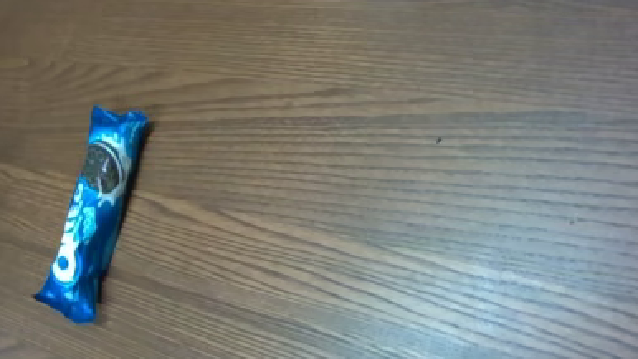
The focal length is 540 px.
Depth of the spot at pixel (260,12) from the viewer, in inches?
Estimated at 19.8 in.
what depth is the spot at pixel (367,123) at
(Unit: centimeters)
Around 43.8 cm.
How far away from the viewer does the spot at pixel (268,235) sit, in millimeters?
That's 432 mm.
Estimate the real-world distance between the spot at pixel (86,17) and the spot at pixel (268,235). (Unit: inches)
Close to 13.3 in.
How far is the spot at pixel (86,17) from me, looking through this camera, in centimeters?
Roughly 56.8 cm.
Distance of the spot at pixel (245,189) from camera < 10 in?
No
